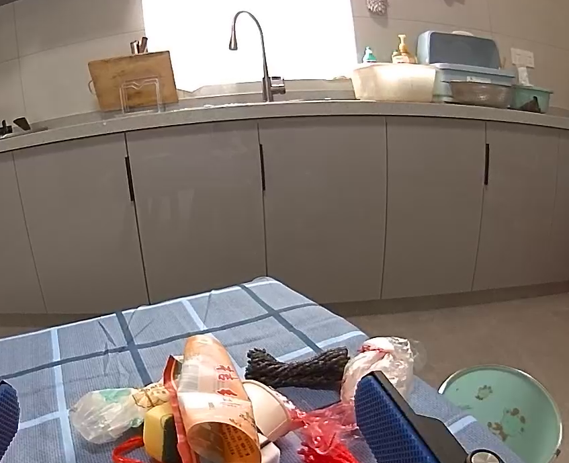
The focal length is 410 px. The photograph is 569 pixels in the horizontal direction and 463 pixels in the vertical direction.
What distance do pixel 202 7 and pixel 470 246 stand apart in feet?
4.877

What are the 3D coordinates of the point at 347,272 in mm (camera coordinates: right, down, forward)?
(228, 141, 1469)

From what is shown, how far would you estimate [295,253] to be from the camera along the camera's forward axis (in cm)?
142.3

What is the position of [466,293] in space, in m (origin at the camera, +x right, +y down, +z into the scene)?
(0.751, 0.231, 1.559)

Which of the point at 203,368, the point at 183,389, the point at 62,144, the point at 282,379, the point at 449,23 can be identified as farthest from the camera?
the point at 449,23

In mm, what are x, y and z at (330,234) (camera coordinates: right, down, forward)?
(159, 8, 1415)

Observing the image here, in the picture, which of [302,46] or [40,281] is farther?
[302,46]

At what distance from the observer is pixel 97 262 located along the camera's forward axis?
135.3cm

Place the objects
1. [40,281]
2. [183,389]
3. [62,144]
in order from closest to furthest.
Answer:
[183,389], [62,144], [40,281]

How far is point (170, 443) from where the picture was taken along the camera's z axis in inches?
12.21

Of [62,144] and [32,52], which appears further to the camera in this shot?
[32,52]

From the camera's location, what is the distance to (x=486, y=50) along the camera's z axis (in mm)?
1603

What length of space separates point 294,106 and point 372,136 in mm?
275

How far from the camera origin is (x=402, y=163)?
1.364m

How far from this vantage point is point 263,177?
1331mm

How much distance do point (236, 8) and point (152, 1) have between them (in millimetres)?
378

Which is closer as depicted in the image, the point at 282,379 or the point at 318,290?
the point at 282,379

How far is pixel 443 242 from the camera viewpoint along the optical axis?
1.472 meters

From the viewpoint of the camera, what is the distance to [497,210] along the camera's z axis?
1.455 meters

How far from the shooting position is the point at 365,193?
1384 millimetres

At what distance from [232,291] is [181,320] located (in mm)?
113

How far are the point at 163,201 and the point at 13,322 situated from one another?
2.758 ft

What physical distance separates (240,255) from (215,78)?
0.844 metres
